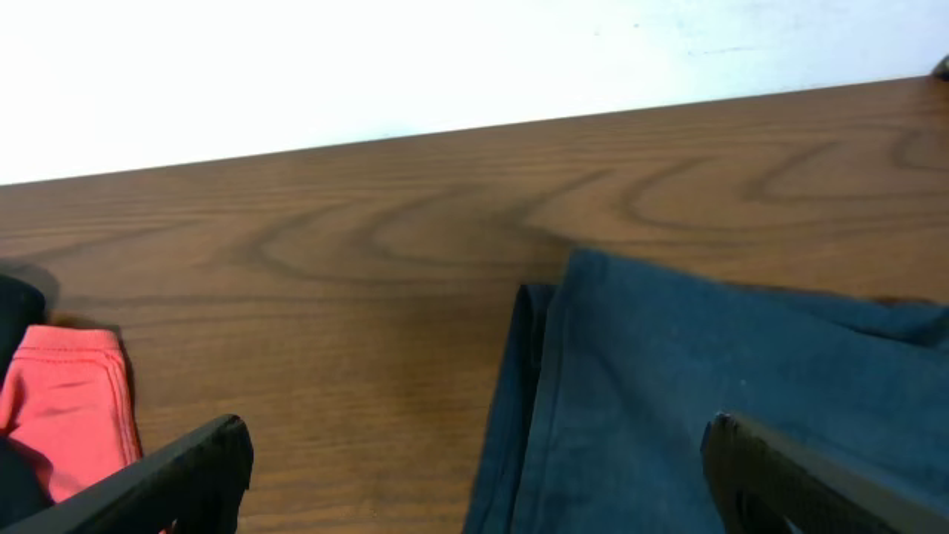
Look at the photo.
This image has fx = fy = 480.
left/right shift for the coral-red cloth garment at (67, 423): Left: 247 mm
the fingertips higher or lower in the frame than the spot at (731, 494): Higher
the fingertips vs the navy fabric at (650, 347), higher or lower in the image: Lower
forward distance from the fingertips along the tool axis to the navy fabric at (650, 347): 190 mm
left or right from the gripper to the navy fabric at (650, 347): Right
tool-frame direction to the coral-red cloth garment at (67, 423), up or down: Down
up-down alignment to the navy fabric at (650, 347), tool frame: Down: 114 mm
